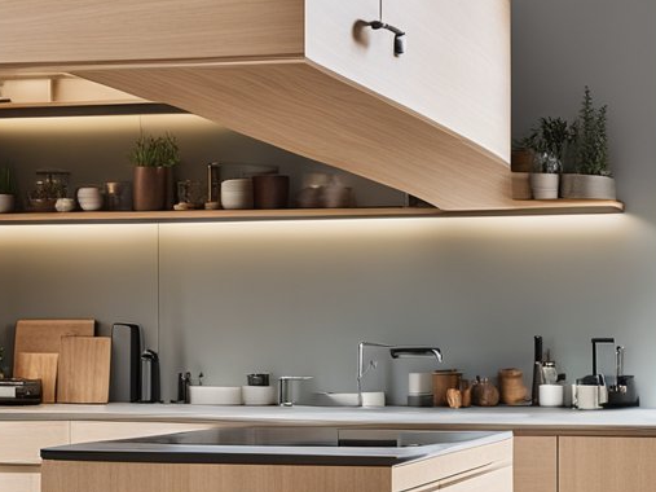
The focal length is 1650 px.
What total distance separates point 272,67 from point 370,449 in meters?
0.98

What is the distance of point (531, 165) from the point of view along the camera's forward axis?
635 cm

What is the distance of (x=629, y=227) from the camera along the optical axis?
6.45m

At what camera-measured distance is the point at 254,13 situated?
3613 mm

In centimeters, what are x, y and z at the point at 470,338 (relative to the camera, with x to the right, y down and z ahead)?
(57, 37, 662)

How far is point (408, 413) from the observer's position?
20.0 ft

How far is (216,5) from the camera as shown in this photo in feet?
12.0

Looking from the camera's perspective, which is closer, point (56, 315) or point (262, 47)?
point (262, 47)

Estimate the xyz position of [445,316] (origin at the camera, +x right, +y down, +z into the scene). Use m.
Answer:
(0.47, 0.28, 6.64)

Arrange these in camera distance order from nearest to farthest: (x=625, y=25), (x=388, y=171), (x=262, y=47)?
(x=262, y=47) → (x=388, y=171) → (x=625, y=25)

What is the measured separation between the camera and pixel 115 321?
6931 millimetres

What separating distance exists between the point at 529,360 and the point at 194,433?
227cm

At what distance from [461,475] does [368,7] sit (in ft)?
3.88

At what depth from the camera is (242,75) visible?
381 centimetres

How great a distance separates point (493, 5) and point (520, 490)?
5.60ft

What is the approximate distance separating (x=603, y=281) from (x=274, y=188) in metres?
1.35

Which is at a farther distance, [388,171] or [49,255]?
[49,255]

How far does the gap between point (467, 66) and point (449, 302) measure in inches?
61.9

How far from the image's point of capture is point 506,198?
629 cm

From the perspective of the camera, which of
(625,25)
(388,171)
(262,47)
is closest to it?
(262,47)

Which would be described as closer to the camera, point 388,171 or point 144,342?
point 388,171

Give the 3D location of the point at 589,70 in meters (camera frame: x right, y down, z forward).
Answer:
(1.03, -0.69, 6.51)

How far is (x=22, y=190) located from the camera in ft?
23.2
